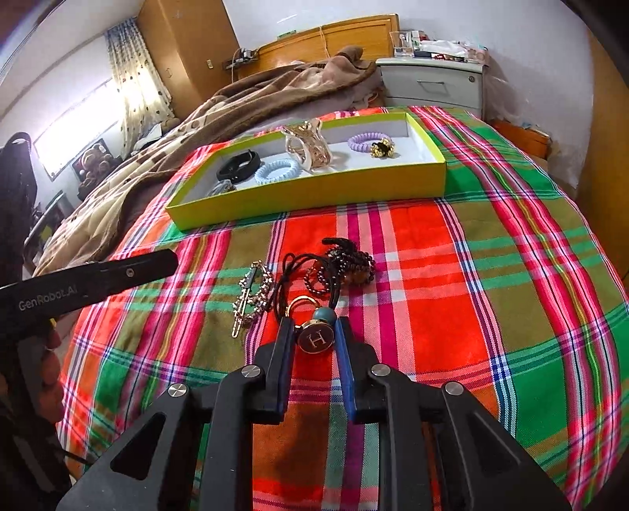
Looking at this photo, is the spot at pixel (206,75) farther from the camera than the point at (254,295)? Yes or no? yes
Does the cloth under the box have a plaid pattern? Yes, it is plaid
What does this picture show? A black gripper reaches toward a cluster of hair accessories on a bright plaid cloth, with a shallow yellow-green box of more accessories behind it in a bedroom.
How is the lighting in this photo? Bright, with daylight from a window
